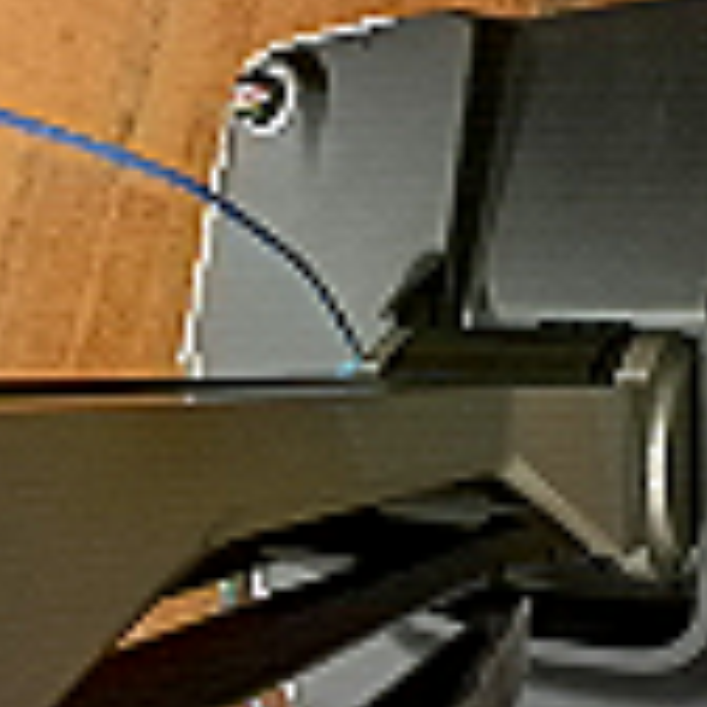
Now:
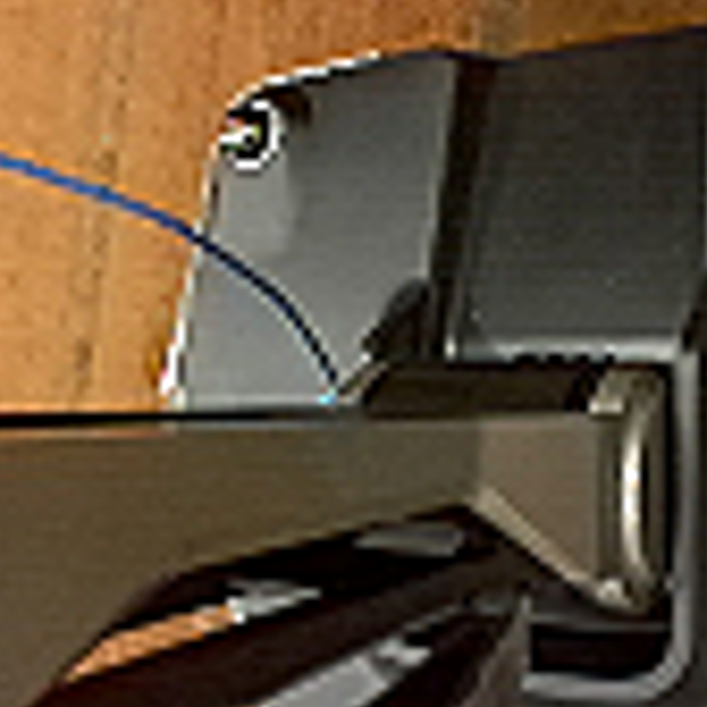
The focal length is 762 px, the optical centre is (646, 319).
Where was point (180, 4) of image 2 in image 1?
out of view
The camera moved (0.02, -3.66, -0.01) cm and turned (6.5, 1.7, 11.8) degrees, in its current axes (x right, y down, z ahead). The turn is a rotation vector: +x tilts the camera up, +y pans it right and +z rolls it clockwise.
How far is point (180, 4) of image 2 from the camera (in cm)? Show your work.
Match in image 1: out of view, so can't triangulate
Depth: about 104.2 cm
